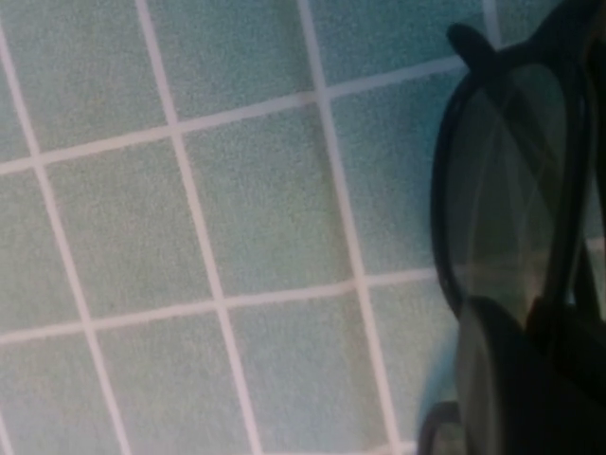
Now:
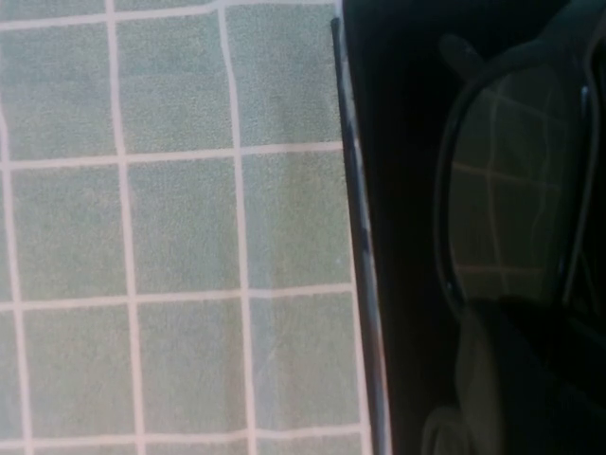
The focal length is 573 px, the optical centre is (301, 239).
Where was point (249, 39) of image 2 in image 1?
out of view
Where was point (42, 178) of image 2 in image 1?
out of view
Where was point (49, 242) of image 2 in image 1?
out of view
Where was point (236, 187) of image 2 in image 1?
out of view
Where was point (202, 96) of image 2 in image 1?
out of view
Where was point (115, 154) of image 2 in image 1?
out of view
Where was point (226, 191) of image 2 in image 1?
out of view
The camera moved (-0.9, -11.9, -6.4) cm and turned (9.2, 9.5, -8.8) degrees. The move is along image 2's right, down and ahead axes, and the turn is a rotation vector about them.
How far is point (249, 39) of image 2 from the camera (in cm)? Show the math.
In image 1: out of view, so can't triangulate
Depth by eye ≈ 22.3 cm
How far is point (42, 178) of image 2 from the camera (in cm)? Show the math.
In image 1: out of view, so can't triangulate
Depth by eye ≈ 22.4 cm
